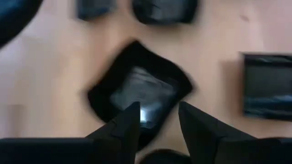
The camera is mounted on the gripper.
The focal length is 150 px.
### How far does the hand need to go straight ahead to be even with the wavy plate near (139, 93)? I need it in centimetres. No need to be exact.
6 centimetres

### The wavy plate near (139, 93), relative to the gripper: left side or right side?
left

